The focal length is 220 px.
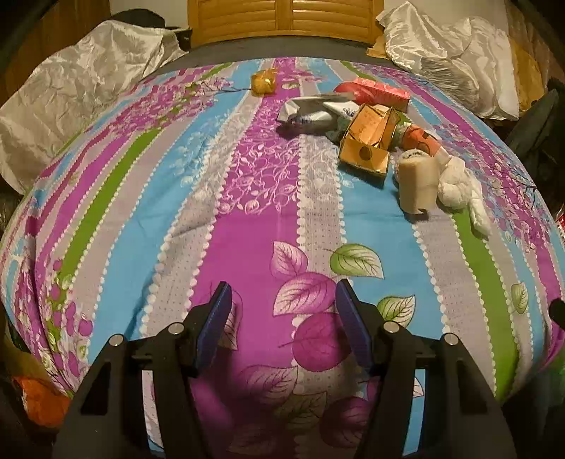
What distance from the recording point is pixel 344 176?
214 mm

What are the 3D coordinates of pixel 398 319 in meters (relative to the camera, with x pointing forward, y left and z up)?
(0.129, -0.081, -0.061)

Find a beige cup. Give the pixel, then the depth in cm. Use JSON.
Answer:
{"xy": [416, 183], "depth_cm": 16.5}

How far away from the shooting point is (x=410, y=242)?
17.2 centimetres

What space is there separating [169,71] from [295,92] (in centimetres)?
79.7

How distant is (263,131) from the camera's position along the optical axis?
26.8 centimetres

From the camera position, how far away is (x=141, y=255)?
0.526 ft

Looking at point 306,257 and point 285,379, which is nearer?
point 285,379

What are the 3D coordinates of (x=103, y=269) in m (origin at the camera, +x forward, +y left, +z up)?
(0.151, 0.172, -0.035)

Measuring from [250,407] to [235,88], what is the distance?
21.00 inches

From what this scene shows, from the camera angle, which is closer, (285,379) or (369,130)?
(285,379)

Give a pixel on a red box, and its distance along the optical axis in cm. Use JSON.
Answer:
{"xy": [381, 94], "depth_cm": 35.3}

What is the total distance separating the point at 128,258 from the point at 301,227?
6.29 inches

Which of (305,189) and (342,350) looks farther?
(305,189)

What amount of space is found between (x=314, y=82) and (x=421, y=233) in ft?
1.45

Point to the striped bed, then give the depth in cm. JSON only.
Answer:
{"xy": [247, 198], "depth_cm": 19.7}

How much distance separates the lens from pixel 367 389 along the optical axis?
100mm

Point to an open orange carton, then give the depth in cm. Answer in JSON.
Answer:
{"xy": [367, 141], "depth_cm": 20.8}

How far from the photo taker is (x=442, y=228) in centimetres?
17.9

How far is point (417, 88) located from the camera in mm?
492

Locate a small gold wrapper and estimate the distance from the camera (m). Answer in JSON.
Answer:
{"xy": [263, 82], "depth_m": 0.353}

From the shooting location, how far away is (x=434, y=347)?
62 mm

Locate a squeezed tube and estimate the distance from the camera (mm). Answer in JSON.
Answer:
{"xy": [314, 111], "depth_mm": 237}
